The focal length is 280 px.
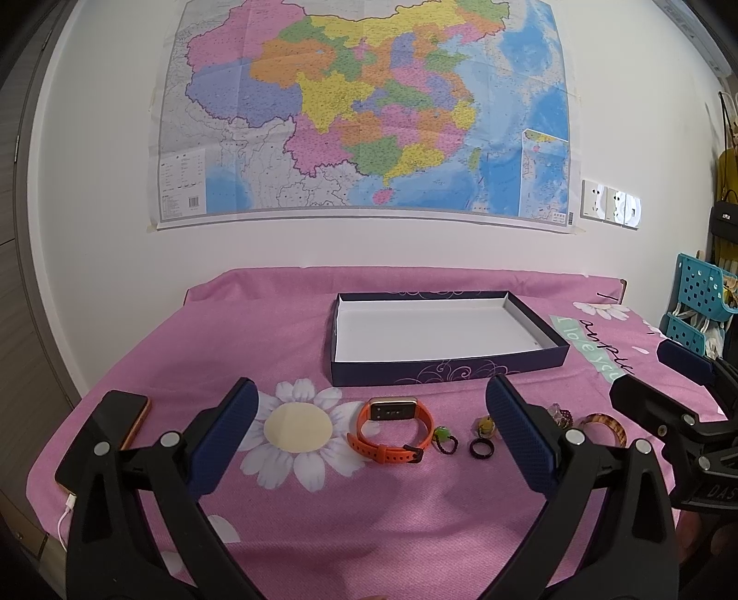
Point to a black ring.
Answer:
(481, 448)

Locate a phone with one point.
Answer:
(104,438)

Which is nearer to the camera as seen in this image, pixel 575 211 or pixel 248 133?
pixel 248 133

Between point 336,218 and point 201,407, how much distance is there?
392 millimetres

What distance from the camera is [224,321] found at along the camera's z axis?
0.41 metres

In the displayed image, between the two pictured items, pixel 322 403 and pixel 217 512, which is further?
pixel 322 403

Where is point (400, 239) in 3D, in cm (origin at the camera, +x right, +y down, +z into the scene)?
(5.4, -11.0, 52.9)

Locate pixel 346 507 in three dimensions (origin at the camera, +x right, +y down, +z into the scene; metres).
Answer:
(-0.018, 0.148, 0.160)

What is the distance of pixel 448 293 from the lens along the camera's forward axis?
0.46 meters

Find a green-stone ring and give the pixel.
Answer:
[443,436]

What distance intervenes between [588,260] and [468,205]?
35.8cm

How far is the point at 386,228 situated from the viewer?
520 mm

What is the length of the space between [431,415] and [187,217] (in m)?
0.59

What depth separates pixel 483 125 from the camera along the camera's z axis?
1.443 feet

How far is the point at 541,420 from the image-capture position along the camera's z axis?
72 mm

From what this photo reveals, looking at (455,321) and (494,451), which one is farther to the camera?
(455,321)

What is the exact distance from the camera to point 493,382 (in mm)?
103

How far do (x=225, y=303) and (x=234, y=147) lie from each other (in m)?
0.30

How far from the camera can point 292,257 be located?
0.54m

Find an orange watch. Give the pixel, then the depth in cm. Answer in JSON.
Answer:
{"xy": [392, 432], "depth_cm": 23.3}

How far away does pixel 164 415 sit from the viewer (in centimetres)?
21.6
